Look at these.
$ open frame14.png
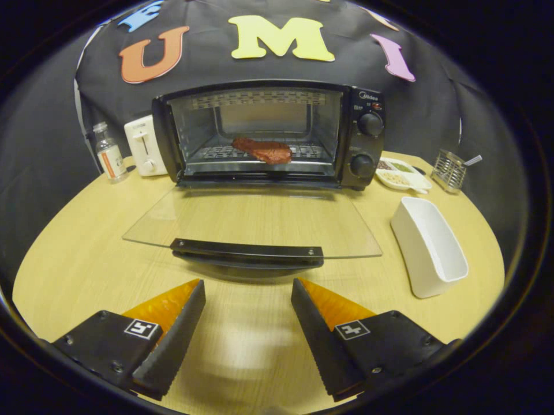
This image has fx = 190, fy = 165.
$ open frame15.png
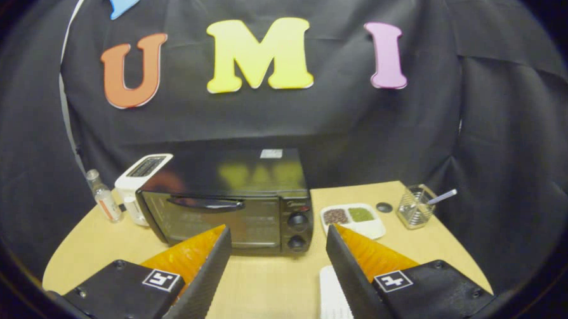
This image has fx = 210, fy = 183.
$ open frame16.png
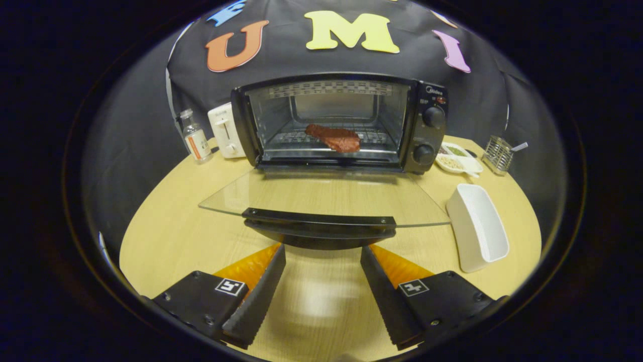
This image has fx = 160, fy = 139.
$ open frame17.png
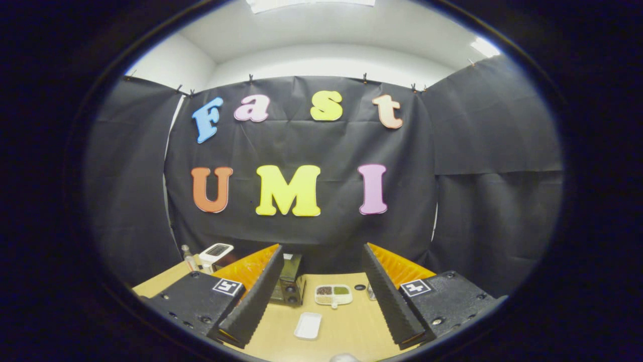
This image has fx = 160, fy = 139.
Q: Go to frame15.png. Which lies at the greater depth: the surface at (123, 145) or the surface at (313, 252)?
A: The surface at (123, 145).
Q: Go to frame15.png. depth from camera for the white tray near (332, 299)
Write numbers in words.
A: Twenty-eight centimetres.
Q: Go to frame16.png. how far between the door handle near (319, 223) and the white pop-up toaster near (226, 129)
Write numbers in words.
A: Thirty-five centimetres.
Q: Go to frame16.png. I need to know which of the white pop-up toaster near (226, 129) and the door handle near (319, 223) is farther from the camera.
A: The white pop-up toaster.
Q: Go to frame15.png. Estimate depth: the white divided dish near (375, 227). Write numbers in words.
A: Forty-six centimetres.
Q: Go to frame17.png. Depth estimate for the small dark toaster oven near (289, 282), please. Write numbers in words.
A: Forty-four centimetres.
